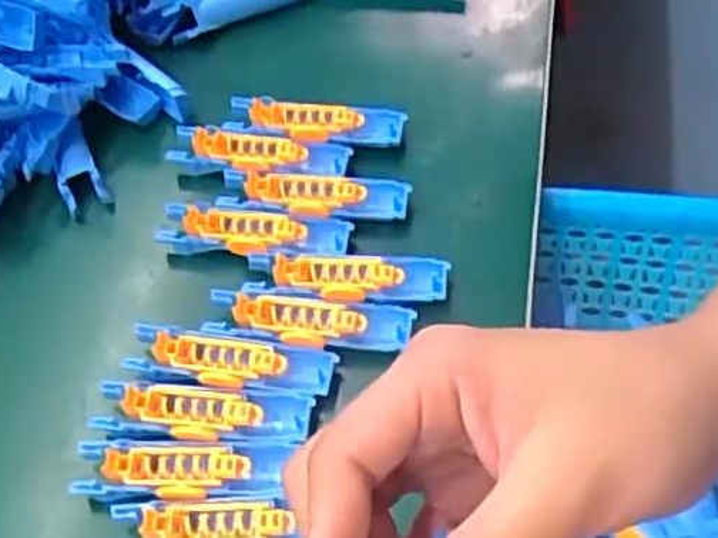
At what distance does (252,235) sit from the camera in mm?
345

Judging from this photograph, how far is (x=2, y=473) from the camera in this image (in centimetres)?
31.7

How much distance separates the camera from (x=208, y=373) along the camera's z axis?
0.312 m

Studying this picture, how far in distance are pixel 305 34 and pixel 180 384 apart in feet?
0.668

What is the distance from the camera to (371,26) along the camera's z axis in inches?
16.90

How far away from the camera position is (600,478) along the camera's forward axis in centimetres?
19.3

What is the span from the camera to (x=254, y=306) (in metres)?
0.324

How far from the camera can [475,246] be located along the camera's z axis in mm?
345

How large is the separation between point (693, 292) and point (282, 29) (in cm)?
23.8

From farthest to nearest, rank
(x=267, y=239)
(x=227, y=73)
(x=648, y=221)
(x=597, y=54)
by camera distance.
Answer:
(x=597, y=54) → (x=227, y=73) → (x=648, y=221) → (x=267, y=239)

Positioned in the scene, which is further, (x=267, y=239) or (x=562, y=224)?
(x=562, y=224)

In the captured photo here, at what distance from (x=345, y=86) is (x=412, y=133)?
0.062m

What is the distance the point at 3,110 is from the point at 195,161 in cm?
8.1

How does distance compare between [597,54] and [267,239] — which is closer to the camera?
[267,239]

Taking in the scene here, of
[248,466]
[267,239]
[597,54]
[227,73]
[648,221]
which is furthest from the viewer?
[597,54]

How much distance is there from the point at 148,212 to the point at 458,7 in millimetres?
183

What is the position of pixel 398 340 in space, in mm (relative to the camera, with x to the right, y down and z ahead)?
(15, 27, 319)

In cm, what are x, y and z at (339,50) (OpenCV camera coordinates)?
(-1.0, -10.9, 42.9)

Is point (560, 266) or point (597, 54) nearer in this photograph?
point (560, 266)

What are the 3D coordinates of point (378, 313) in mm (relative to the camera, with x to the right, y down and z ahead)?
(7, 17, 323)

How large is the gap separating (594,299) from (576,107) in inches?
45.66

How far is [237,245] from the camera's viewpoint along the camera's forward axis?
34.1 centimetres

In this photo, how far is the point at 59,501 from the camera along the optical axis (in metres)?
0.304
